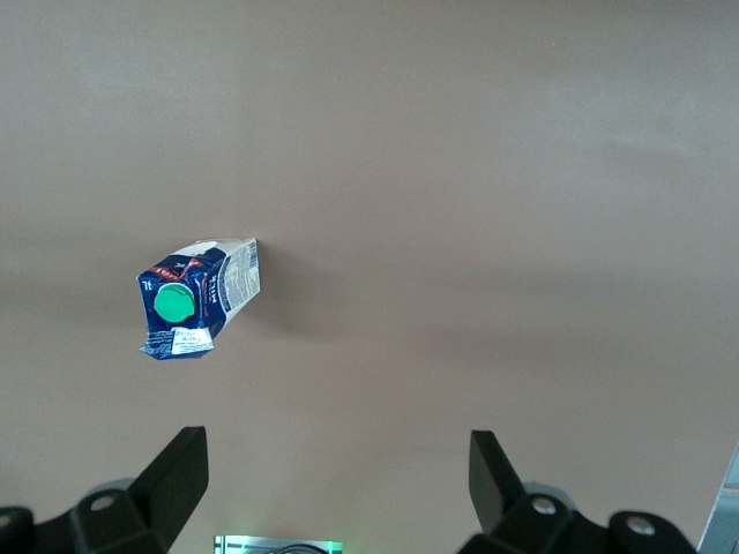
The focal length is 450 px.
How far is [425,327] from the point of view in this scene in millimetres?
600

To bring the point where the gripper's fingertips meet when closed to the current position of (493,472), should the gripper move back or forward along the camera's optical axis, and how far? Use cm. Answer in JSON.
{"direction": "back", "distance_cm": 4.4}

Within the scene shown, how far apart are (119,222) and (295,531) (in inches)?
20.27

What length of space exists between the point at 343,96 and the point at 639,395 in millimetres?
577

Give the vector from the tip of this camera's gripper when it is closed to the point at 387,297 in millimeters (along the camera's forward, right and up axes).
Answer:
(423, 30, 36)

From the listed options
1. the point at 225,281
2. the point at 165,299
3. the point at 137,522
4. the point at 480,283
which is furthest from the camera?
the point at 480,283

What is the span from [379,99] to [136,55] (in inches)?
11.02

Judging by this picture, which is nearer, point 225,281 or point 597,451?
point 225,281

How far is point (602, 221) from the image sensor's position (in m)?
0.570

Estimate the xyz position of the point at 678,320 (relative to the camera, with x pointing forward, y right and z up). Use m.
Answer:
(0.609, 0.421, -0.057)

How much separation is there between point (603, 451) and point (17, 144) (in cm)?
88.0

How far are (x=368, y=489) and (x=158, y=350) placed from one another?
0.419 meters

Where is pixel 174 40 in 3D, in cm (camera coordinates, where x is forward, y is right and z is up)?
(50.0, -22.3, 26.9)

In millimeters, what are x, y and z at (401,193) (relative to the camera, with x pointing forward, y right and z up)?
(553, 36, 106)

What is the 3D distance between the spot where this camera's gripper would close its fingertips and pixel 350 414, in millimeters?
485

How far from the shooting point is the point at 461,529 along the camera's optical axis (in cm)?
68.9

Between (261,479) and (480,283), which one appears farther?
(261,479)

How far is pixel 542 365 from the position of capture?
2.033ft

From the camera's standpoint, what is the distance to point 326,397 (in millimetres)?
622

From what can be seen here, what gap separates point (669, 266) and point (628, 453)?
0.944 feet

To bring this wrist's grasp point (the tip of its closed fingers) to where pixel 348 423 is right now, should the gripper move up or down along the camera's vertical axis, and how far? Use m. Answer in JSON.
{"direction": "down", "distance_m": 0.145}

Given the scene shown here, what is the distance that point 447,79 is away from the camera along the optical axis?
52.0 centimetres

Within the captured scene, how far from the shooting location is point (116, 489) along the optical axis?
112 millimetres

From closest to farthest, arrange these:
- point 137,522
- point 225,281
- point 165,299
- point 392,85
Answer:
point 137,522
point 165,299
point 225,281
point 392,85

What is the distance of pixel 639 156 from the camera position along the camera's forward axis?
550 mm

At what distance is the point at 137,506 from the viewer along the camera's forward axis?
11.2 centimetres

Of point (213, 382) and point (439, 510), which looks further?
point (439, 510)
